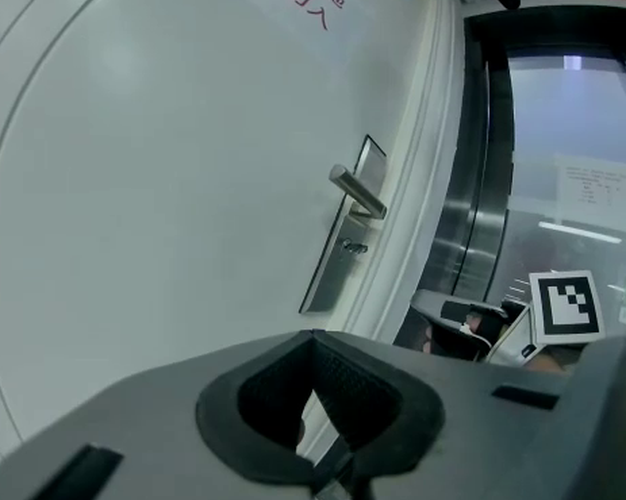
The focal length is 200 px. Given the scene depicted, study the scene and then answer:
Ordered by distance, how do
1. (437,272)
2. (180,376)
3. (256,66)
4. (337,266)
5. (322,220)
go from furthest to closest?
(437,272), (337,266), (322,220), (256,66), (180,376)

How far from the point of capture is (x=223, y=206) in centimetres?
21.6

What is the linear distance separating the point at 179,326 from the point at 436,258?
0.622 metres

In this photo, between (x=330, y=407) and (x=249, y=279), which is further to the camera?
(x=249, y=279)

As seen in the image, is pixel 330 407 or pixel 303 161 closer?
pixel 330 407

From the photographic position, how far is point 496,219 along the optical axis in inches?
21.18

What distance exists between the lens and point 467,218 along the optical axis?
0.516 metres

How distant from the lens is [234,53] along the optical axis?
0.166 m

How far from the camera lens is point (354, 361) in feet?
0.258

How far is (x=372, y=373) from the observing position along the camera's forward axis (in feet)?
0.230

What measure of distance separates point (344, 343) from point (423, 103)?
1.740 ft

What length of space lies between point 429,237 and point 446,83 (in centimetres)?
44.5

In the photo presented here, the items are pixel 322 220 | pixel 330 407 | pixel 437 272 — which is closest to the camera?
pixel 330 407

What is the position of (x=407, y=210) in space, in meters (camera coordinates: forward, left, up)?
(0.388, -0.192, 0.079)

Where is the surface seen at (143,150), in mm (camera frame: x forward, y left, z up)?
(149, 164, 94)

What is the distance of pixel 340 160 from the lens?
11.97 inches

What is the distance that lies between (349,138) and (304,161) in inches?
3.99

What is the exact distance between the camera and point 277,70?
0.667 feet

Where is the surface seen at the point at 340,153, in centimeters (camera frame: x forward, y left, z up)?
(30.0, -4.4, 15.3)

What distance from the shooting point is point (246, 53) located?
0.174 meters

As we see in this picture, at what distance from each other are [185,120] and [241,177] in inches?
3.42

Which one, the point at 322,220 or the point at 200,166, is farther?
the point at 322,220

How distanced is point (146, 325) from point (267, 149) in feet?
0.833
